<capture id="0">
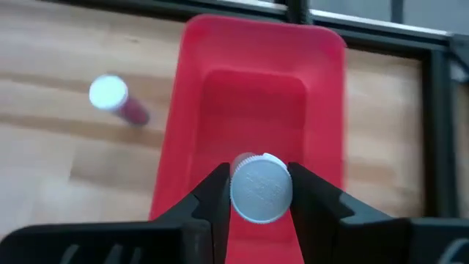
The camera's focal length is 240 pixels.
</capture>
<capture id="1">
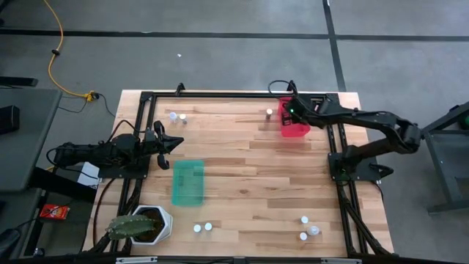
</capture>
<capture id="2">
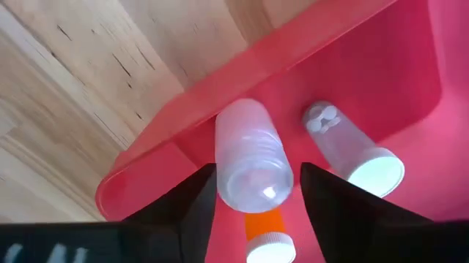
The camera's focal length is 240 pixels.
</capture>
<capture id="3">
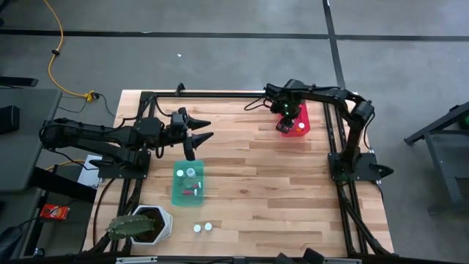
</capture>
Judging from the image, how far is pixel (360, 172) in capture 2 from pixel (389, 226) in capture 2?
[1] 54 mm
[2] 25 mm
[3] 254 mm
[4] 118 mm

1

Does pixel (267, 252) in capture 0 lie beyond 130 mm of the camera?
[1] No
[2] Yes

2

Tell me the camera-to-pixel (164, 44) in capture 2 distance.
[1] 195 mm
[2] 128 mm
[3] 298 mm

2

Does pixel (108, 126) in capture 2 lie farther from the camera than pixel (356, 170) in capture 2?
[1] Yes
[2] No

1

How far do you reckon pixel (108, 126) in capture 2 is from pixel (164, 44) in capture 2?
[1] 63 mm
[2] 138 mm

1

